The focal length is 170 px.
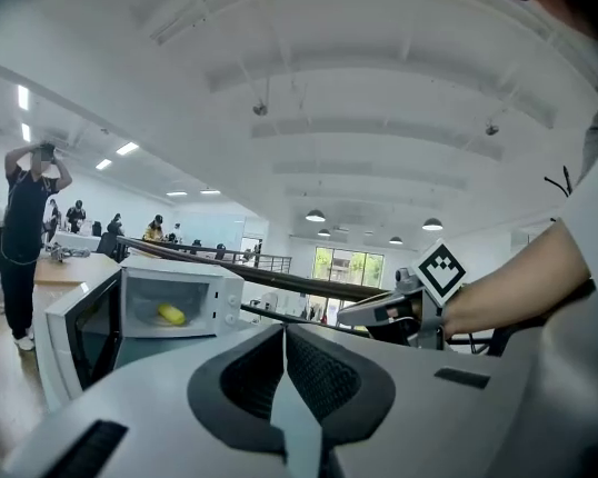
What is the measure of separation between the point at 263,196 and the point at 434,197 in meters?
4.979

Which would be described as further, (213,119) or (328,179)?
(328,179)

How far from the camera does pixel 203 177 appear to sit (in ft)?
7.882

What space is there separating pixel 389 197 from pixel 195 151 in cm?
501.0

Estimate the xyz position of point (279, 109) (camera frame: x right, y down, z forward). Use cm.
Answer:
(-29.8, -230.9, 256.3)

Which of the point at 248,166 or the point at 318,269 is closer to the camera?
the point at 248,166

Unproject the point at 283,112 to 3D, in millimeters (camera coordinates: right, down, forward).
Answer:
(-227, -2296, 2646)

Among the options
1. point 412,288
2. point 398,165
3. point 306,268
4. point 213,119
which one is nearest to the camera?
point 412,288

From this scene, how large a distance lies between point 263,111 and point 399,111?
2203 millimetres

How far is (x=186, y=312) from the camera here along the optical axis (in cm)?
55.4

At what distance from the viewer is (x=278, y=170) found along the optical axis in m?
4.379

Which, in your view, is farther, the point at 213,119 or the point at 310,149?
the point at 310,149

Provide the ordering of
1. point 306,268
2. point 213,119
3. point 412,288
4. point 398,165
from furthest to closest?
point 306,268, point 398,165, point 213,119, point 412,288

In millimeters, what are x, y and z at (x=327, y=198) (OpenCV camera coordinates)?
(880, -1249, 5114)

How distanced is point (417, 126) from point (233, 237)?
5.475 m

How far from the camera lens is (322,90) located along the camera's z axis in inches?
83.43

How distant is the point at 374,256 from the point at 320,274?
214.3cm

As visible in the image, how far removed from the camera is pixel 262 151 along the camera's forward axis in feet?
12.464

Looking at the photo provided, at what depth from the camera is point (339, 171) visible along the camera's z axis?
4.117 m

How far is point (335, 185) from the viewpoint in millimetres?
4702

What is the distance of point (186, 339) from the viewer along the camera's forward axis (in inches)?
17.87

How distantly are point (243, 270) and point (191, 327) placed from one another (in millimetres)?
421

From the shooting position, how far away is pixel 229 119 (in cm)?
256.8
